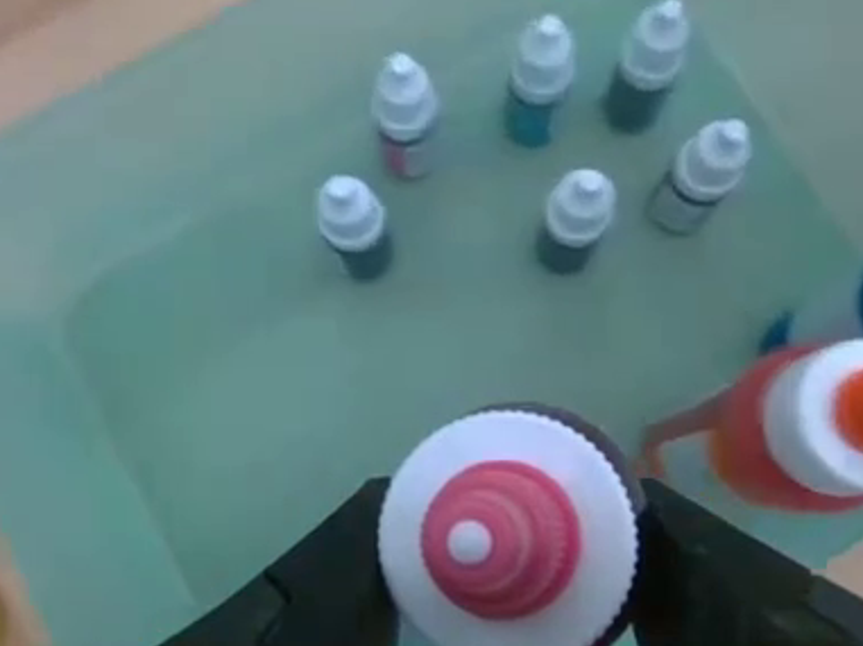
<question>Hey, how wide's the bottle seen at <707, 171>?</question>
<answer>1.9 cm</answer>
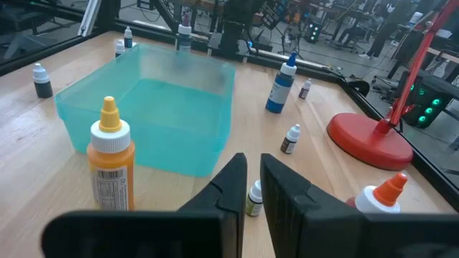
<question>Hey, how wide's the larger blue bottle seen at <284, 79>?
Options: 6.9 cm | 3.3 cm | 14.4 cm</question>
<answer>3.3 cm</answer>
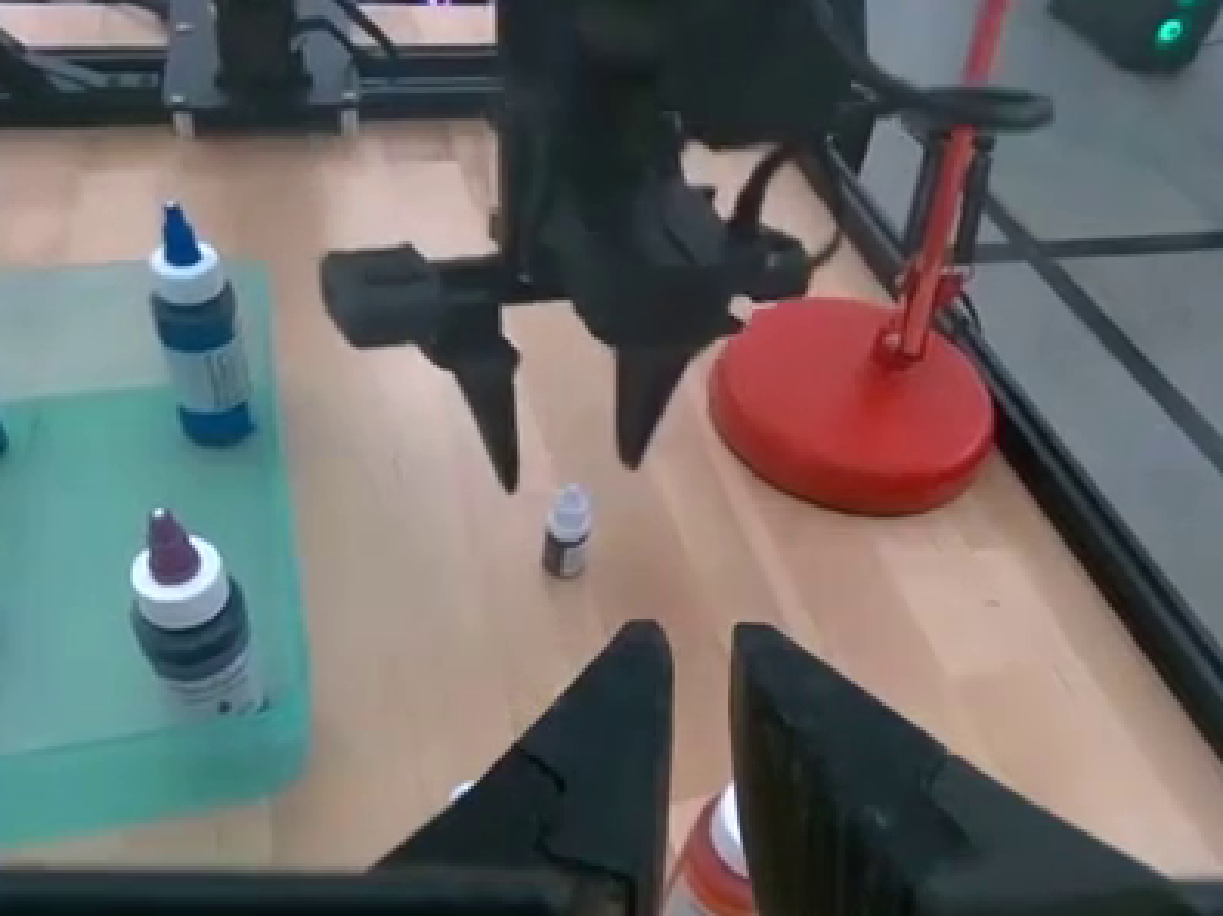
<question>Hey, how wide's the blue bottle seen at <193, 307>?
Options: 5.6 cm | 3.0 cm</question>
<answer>3.0 cm</answer>
